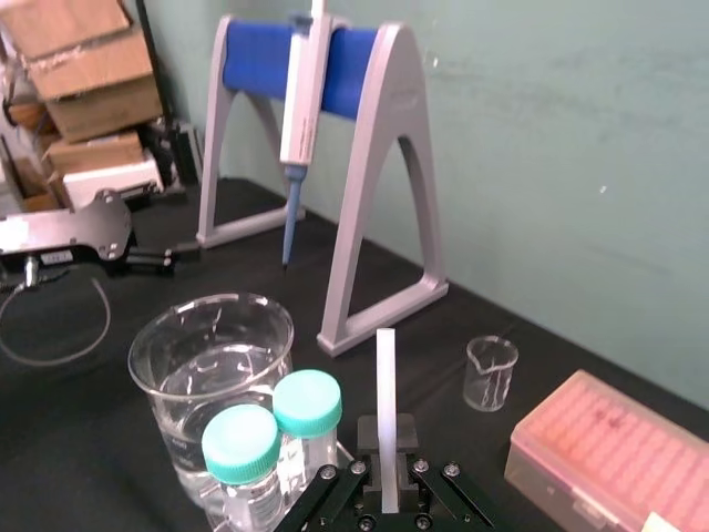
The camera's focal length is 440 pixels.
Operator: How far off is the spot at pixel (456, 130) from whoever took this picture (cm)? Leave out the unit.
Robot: 74.8
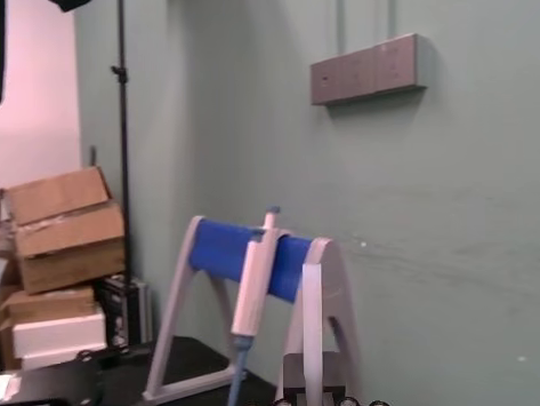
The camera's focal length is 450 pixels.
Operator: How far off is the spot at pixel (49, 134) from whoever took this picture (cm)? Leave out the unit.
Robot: 250.3
